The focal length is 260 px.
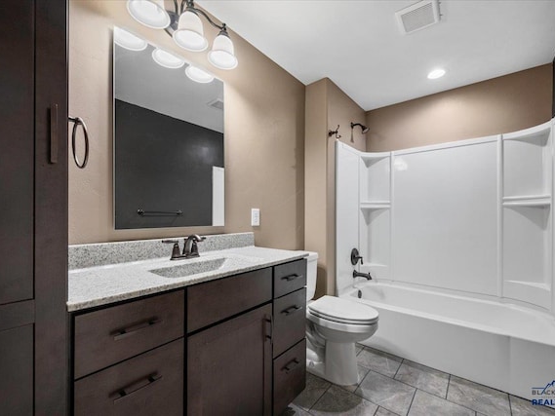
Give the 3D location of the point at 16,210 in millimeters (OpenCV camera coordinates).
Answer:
(-619, 7, 643)

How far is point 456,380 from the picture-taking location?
184 centimetres

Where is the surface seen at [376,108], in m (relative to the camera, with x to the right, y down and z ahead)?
(1.23, -1.24, 3.22)

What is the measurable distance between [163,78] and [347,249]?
2173 mm

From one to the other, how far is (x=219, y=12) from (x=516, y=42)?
2.18 m

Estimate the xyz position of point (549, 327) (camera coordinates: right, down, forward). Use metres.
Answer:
(2.02, 0.89, 1.88)

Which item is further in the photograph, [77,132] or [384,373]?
[384,373]

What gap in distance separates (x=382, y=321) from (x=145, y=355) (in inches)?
76.8

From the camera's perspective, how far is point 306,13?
169 centimetres

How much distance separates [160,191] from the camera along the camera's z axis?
1463 mm

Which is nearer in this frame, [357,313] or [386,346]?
[357,313]

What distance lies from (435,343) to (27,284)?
239cm

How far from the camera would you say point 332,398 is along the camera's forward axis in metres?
1.69

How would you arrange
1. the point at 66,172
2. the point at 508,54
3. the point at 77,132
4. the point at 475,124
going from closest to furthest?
the point at 66,172 < the point at 77,132 < the point at 508,54 < the point at 475,124

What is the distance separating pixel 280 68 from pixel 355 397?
257 cm

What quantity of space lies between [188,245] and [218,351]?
0.60 meters

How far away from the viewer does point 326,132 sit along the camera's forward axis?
2431mm

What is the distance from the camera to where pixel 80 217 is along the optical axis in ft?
3.91

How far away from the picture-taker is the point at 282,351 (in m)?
1.43

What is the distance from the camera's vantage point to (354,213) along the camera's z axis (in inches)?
113

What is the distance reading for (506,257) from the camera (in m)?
2.31

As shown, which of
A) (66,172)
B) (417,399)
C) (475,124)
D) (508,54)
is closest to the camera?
(66,172)

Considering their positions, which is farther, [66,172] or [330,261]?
[330,261]
